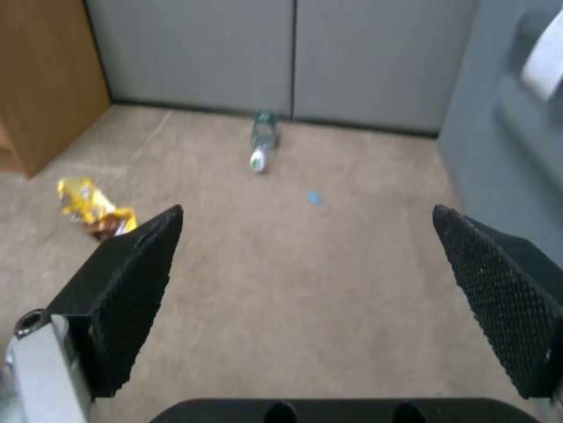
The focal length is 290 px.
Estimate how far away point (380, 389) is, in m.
0.38
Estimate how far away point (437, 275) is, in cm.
50.2
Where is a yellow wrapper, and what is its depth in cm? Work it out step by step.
Pixel: (94, 208)
Opposite edges: (82, 225), (104, 194)
Apparent size = sqrt((104 - 82)^2 + (225 - 194)^2) = 38 px
Physical size ≈ 7.3 cm
Distance = focal length * physical size / apparent size = 290 * 7.3 / 38 = 55.7 cm
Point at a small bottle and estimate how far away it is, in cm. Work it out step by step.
Pixel: (263, 141)
Opposite edges: (251, 141), (276, 143)
Apparent size = sqrt((276 - 251)^2 + (143 - 141)^2) = 25 px
Physical size ≈ 6.6 cm
Distance = focal length * physical size / apparent size = 290 * 6.6 / 25 = 76.6 cm
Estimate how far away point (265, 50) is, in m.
0.78
